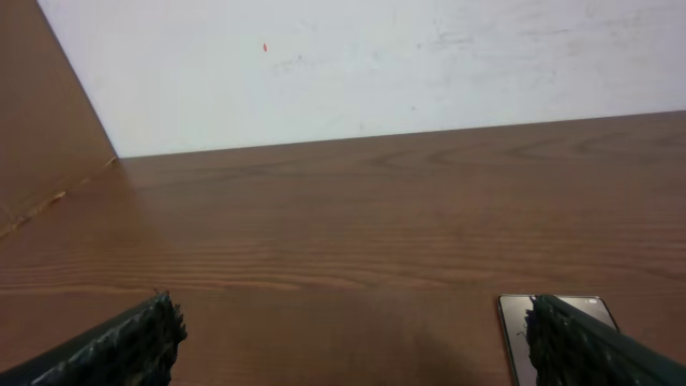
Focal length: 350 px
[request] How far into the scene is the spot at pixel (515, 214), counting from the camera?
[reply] About 37.6 centimeters
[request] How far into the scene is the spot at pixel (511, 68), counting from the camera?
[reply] About 53.2 centimeters
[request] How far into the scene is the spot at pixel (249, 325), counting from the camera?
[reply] About 29.7 centimeters
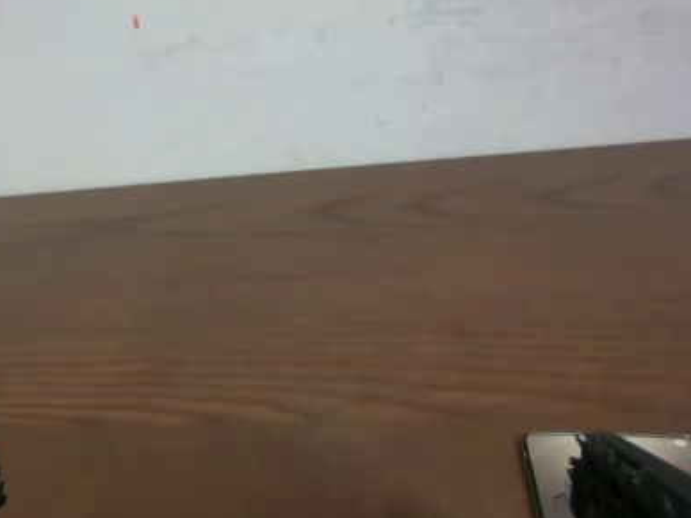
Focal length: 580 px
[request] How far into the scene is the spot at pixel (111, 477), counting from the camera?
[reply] About 28.5 centimeters
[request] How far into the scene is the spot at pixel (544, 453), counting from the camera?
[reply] About 29.0 centimeters
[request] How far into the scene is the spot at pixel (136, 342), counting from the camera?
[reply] About 37.9 centimeters
